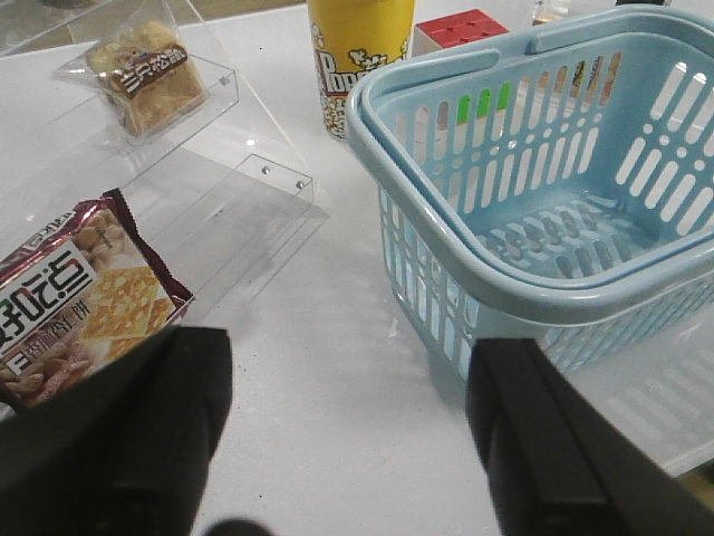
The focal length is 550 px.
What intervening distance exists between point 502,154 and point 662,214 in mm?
163

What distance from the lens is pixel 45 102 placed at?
0.696 meters

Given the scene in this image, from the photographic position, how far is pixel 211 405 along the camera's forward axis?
9.8 cm

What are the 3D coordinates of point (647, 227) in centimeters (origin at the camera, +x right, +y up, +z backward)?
(27.5, 1.5, -52.4)

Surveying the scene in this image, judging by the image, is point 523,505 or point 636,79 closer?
point 523,505

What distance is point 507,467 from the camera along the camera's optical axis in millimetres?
85

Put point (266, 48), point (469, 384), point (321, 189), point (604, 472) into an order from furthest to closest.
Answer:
1. point (266, 48)
2. point (321, 189)
3. point (469, 384)
4. point (604, 472)

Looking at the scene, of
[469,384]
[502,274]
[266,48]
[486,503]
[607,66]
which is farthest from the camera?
[266,48]

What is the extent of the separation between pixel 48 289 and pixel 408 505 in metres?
0.278

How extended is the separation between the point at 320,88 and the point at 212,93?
0.148 metres

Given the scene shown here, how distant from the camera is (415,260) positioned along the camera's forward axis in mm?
391

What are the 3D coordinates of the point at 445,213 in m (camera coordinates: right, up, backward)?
(0.047, 0.016, -0.294)

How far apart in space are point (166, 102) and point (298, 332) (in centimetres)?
22.2

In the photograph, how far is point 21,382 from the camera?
0.355 metres

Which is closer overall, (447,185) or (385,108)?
(385,108)

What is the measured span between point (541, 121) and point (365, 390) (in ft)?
0.899

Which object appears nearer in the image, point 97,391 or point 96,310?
point 97,391

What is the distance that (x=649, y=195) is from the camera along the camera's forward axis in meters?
0.517

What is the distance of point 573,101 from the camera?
1.634 feet

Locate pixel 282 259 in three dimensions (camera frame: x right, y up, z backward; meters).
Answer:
(-0.071, -0.016, -0.519)

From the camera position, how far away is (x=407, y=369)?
44.1 centimetres

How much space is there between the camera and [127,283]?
406mm

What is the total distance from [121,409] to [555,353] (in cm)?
32.0
